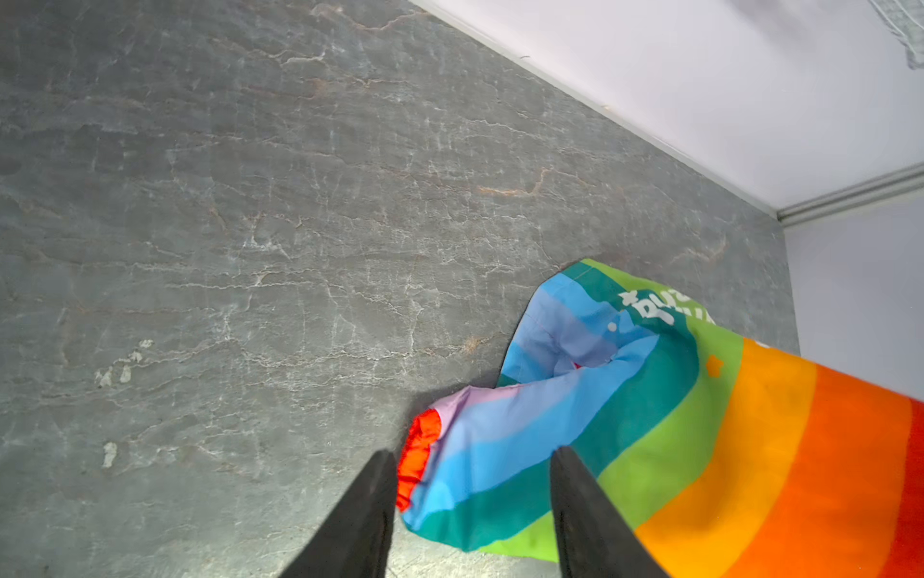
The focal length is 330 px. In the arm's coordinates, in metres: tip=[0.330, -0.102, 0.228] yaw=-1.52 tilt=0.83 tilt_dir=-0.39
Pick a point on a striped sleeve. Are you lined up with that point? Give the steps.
Striped sleeve: pixel (525, 440)
Where the gripper would land if lowered vertically: (358, 412)
Gap right in the image ≈ 0.119 m
Gap up in the image ≈ -0.018 m
Image right, in the arm's axes = (cos(yaw), sin(yaw)) = (cos(-1.52), sin(-1.52)) = (0.051, -0.999)
Image up, in the arm's axes = (-sin(yaw), cos(yaw)) = (0.999, 0.051)
Move = gap right · image right + gap up · image up = 0.119 · (0.051, -0.999) + (-0.018) · (0.999, 0.051) = (-0.012, -0.120) m
Target = tip + move = (0.330, -0.102) + (-0.012, -0.120) = (0.318, -0.222) m
Distance to move = √((-0.012)² + (-0.120)²) = 0.121 m
Lined up (within 0.02 m)? 0.121 ≥ 0.02, so no
